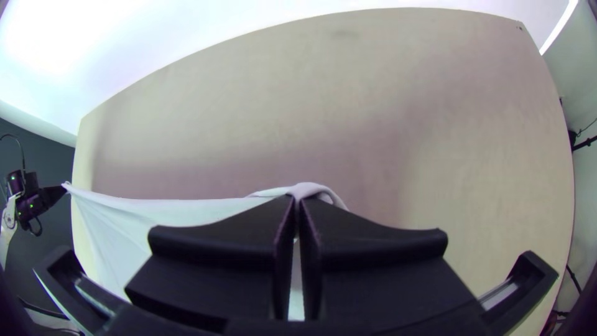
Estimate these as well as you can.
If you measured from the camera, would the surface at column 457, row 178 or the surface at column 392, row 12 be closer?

the surface at column 457, row 178

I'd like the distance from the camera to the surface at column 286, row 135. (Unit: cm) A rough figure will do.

about 21 centimetres

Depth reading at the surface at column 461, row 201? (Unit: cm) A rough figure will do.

about 14 centimetres

